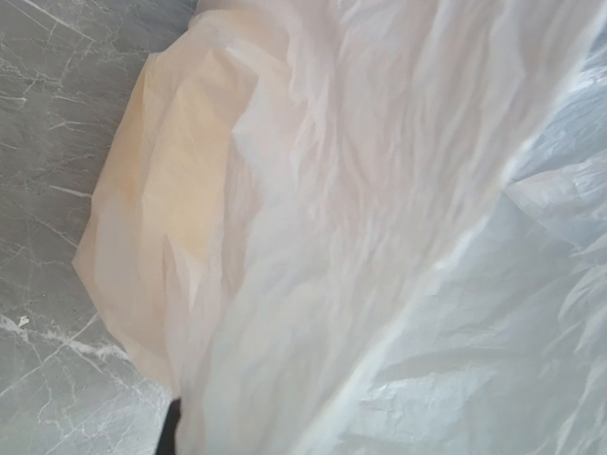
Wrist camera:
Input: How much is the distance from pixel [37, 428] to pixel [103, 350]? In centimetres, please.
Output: 6.2 centimetres.
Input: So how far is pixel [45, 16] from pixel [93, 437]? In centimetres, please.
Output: 29.4 centimetres.
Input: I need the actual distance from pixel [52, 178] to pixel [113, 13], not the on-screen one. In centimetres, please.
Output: 13.5 centimetres.
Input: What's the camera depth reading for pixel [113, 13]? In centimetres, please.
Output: 27.3 centimetres.
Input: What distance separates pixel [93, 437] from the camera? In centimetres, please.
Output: 24.2 centimetres.
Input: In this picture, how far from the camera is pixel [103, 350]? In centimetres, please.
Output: 24.9 centimetres.
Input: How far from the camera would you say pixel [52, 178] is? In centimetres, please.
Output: 24.4 centimetres.
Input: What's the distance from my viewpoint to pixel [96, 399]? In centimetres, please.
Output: 24.5 centimetres.
